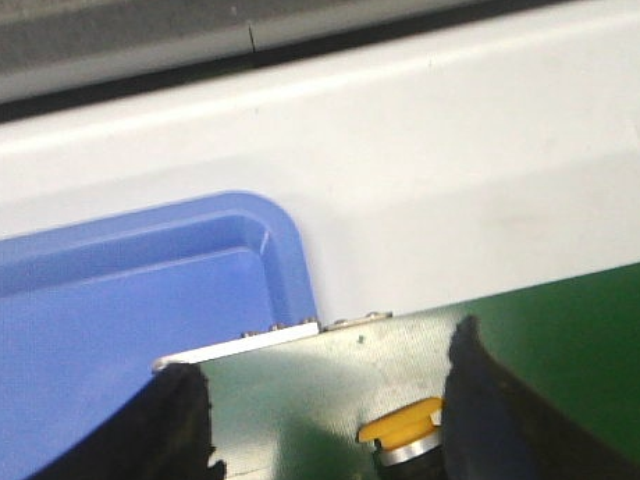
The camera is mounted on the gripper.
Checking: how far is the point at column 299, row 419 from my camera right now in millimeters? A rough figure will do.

287mm

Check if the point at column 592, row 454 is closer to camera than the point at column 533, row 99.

Yes

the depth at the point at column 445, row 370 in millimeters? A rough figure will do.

294mm

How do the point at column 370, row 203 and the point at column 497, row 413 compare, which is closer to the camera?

The point at column 497, row 413

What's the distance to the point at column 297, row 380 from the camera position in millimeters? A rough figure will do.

292mm

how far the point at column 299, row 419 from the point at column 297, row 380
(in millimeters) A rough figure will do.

16mm

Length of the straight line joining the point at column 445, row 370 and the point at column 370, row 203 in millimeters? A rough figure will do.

119mm

